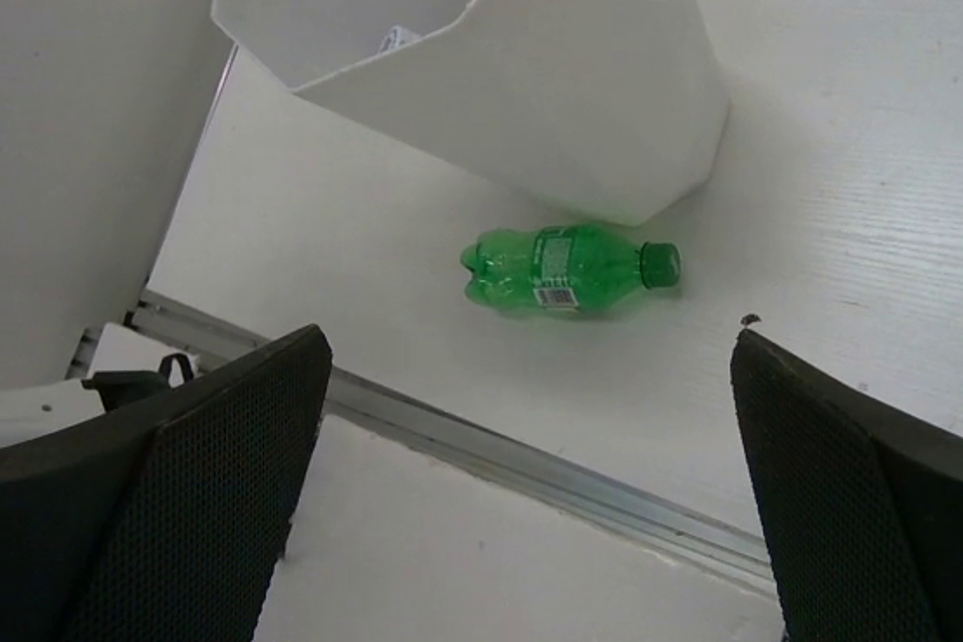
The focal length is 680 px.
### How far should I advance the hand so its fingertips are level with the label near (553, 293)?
20.4 cm

